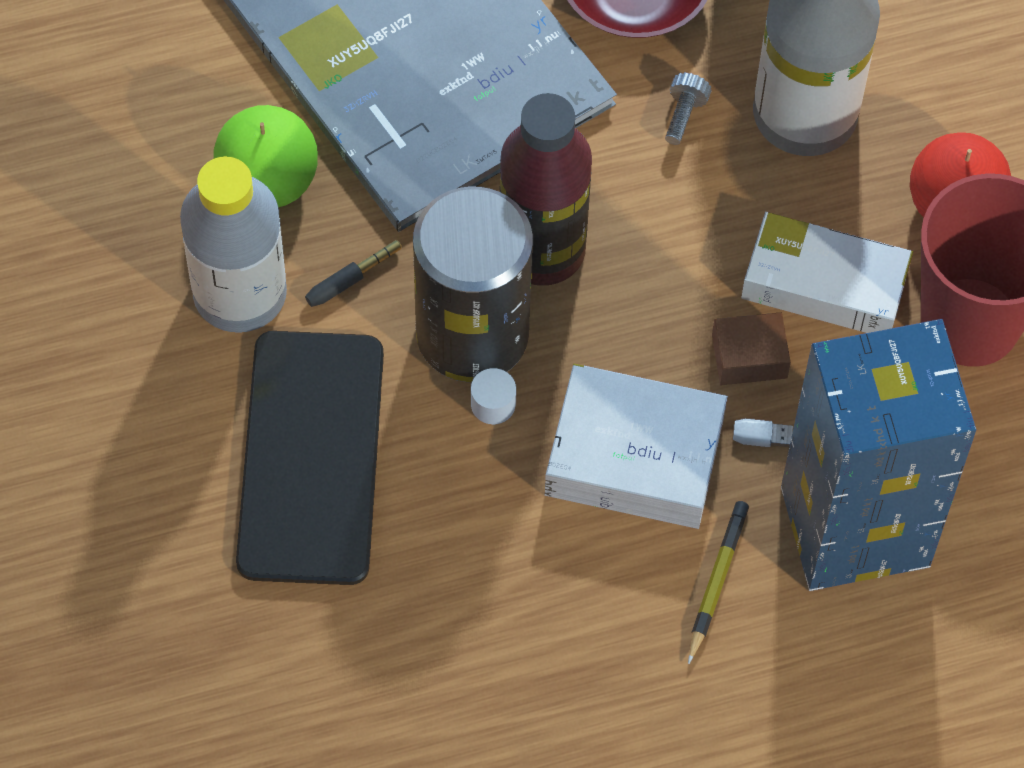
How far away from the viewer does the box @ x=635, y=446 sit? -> approximately 182 centimetres
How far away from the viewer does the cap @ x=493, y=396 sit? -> approximately 185 centimetres
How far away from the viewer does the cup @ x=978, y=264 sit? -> approximately 189 centimetres
